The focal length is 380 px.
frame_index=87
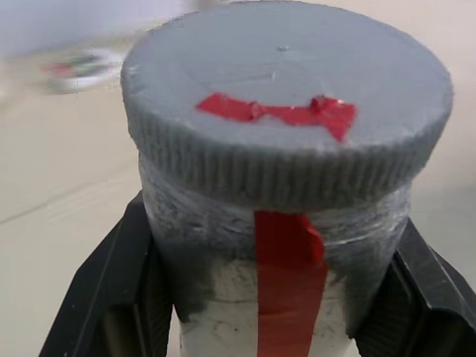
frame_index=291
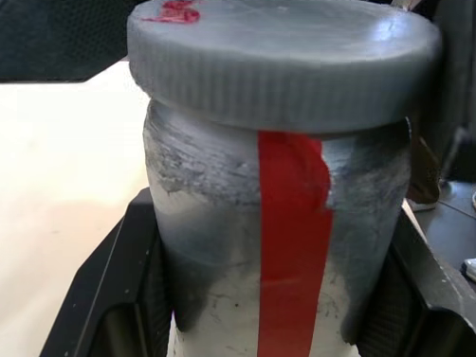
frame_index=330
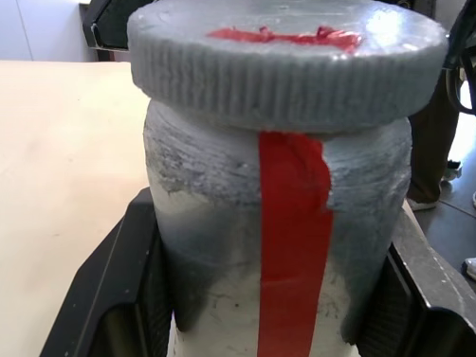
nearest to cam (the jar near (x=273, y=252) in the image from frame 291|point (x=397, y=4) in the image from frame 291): The jar near (x=273, y=252) in the image from frame 291.
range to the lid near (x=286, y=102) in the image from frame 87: 2 inches.
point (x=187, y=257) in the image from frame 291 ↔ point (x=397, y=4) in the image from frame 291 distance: 4 inches.
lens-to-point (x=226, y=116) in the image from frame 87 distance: 2 inches.
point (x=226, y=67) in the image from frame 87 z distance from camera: 2 inches.
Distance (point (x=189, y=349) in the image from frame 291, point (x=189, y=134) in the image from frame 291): 2 inches.
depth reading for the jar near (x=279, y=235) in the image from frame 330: 2 inches.
